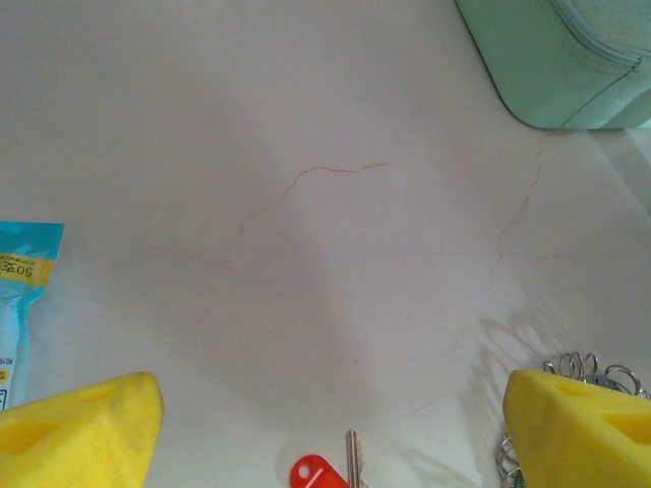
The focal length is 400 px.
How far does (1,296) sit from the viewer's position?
17.7 cm

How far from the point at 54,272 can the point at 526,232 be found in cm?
32.0

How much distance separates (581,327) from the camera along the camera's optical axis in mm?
297

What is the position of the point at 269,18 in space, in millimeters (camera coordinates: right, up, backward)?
(-46, 180, -319)

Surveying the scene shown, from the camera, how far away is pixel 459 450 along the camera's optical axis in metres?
0.23

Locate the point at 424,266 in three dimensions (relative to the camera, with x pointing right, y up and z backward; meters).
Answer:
(0.068, -0.016, -0.274)

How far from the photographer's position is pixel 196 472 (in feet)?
0.62

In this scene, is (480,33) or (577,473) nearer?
(577,473)

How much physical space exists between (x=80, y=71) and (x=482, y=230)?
296mm

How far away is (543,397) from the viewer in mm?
78

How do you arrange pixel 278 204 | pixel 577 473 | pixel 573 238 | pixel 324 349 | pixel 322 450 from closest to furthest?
pixel 577 473 < pixel 322 450 < pixel 324 349 < pixel 278 204 < pixel 573 238

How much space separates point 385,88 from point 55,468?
1.066ft

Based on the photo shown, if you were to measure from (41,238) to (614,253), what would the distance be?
41.2 centimetres

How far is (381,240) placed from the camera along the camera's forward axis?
0.27m

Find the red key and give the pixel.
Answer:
(318, 475)

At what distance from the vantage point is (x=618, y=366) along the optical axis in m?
0.29

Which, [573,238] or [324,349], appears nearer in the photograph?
[324,349]

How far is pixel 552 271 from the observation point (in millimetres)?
309
